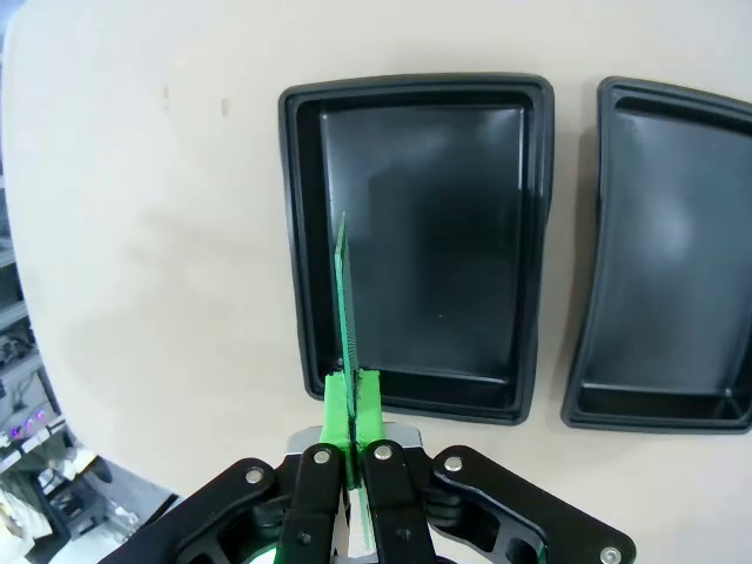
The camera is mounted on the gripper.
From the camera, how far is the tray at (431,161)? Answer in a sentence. The depth of the tray at (431,161) is 224 mm.
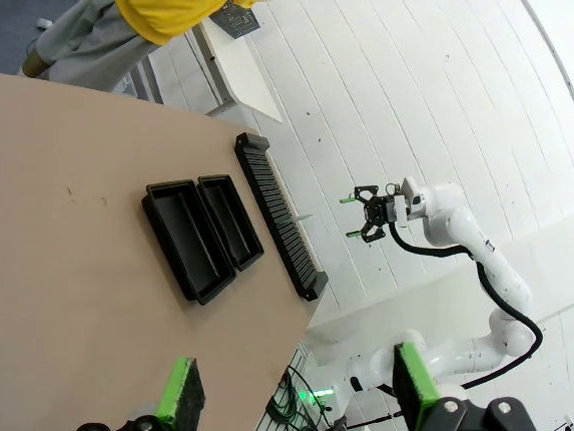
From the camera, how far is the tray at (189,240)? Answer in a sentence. The depth of the tray at (189,240) is 573 mm.
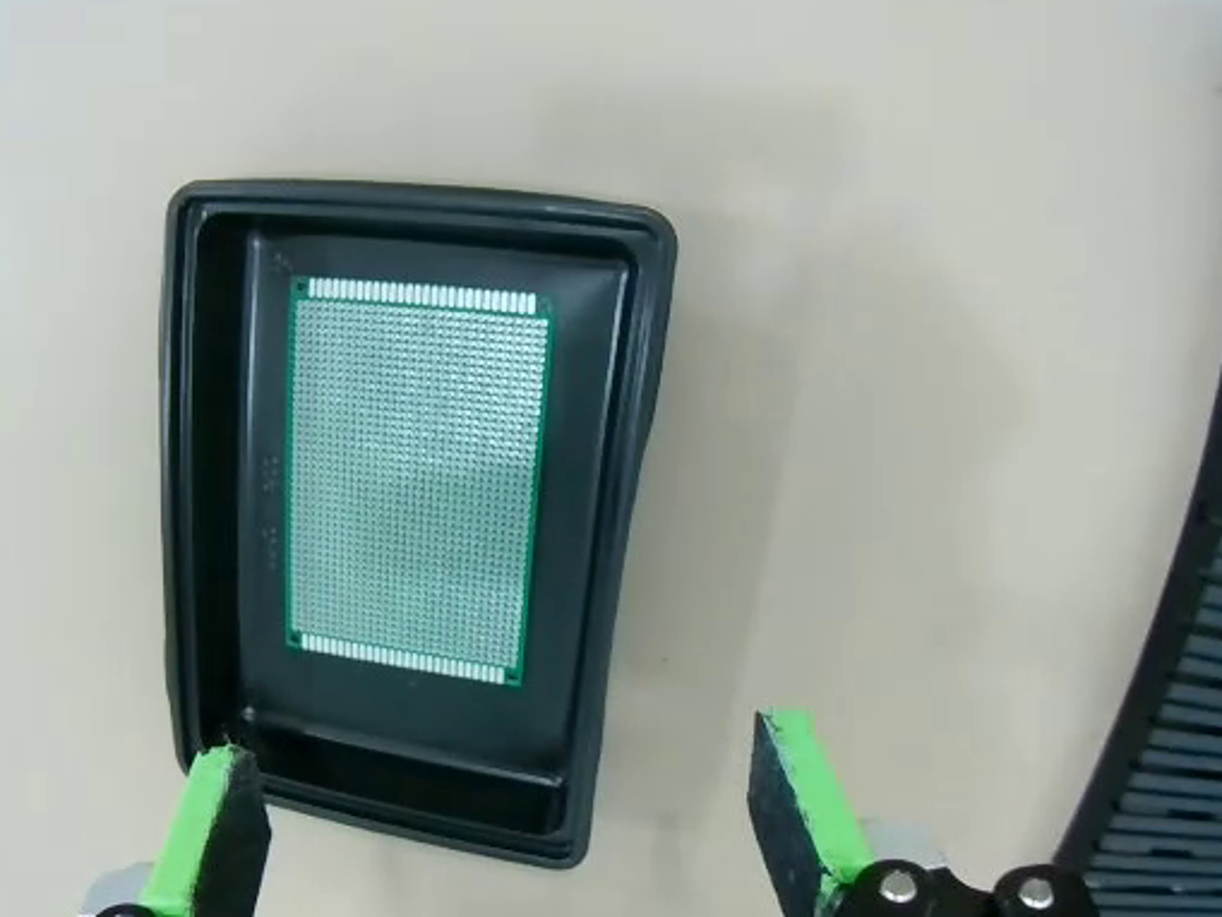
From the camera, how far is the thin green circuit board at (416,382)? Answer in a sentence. The depth of the thin green circuit board at (416,382) is 248 mm.
